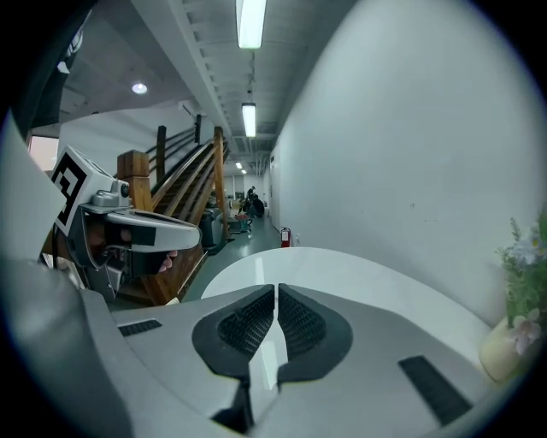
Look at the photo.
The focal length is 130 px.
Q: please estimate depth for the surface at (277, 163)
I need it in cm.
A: 288.0 cm.
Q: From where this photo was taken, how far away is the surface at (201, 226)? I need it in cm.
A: 188.6 cm.
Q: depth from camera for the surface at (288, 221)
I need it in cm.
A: 216.0 cm.
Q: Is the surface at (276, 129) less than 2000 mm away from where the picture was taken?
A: No.
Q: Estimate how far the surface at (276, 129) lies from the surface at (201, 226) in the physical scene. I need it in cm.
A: 284.7 cm.
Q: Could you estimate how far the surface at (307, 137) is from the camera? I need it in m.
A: 1.142 m.
